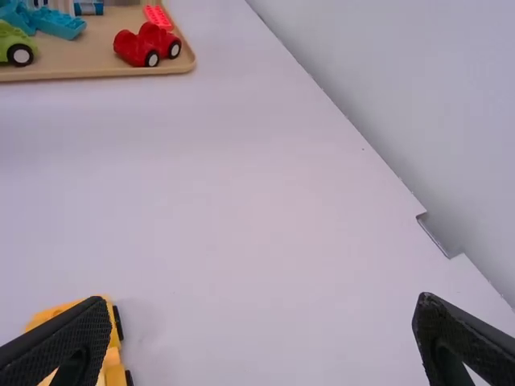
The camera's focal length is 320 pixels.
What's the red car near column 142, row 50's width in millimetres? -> 86 mm
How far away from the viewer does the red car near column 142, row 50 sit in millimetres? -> 436 mm
